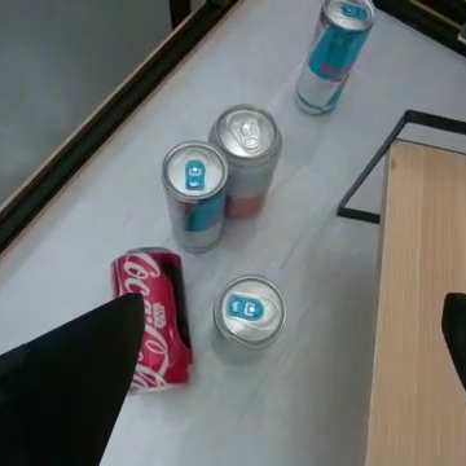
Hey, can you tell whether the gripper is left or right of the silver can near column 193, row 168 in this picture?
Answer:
right
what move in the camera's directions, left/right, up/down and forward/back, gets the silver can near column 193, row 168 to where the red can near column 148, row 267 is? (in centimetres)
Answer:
left 4.5 centimetres; down 7.9 centimetres; forward 3.9 centimetres
